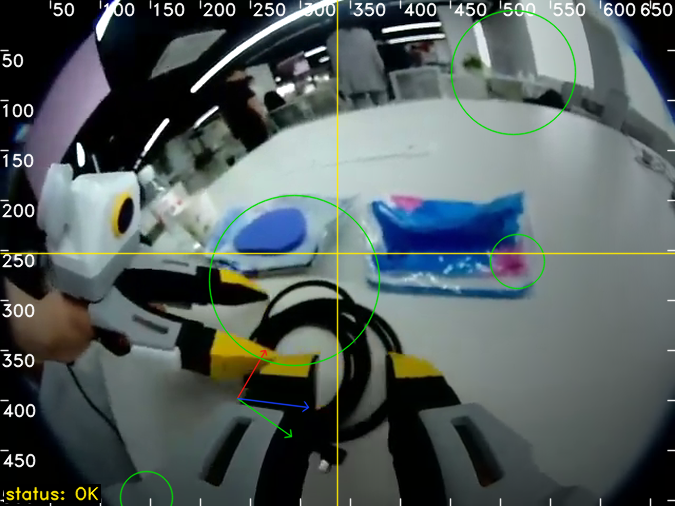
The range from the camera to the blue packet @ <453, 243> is 15.8 cm.
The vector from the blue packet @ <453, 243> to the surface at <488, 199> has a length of 9.8 cm.
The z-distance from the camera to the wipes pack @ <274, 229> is 25.4 cm.
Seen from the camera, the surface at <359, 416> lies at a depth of 10.7 cm.
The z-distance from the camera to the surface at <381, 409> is 10.3 cm.
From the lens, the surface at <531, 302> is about 11.7 cm away.
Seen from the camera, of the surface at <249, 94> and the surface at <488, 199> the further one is the surface at <249, 94>.
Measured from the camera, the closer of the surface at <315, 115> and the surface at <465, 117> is the surface at <465, 117>.
